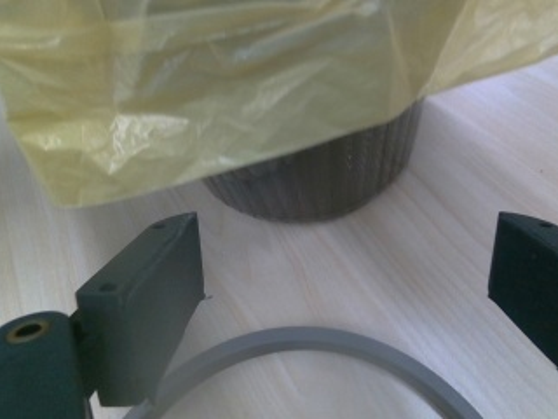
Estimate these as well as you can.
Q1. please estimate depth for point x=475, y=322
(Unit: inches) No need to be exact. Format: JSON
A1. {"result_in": 8}

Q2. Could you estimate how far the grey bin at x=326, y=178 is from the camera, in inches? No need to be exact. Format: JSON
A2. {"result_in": 9}

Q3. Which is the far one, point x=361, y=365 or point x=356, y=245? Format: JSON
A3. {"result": "point x=356, y=245"}

